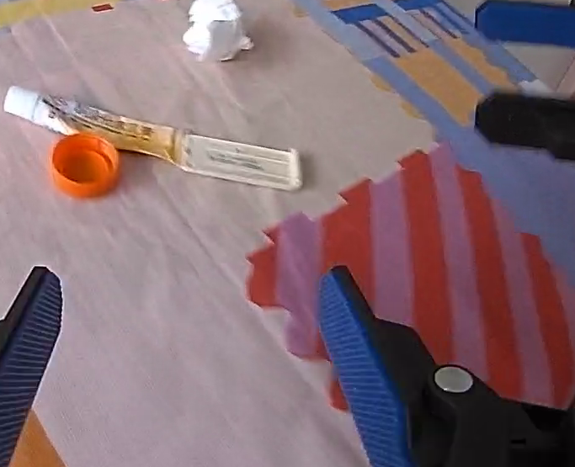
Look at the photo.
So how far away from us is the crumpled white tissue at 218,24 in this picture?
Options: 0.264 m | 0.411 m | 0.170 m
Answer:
0.264 m
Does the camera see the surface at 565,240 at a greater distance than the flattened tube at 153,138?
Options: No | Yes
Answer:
Yes
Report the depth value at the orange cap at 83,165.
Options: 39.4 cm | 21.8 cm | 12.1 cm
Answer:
21.8 cm
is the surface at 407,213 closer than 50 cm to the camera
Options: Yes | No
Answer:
Yes
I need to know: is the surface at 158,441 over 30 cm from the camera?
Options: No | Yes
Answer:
No
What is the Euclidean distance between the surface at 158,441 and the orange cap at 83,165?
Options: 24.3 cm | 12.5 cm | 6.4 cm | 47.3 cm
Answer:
12.5 cm
